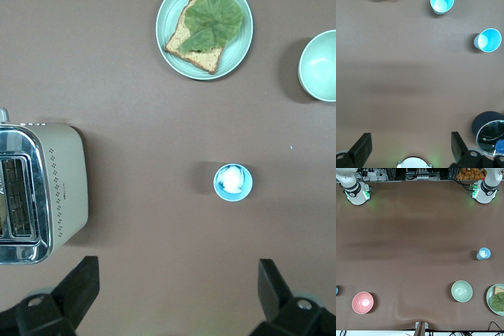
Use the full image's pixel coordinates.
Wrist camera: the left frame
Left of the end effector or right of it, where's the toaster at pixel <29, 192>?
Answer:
left
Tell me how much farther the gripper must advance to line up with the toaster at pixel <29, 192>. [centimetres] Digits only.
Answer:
30.6
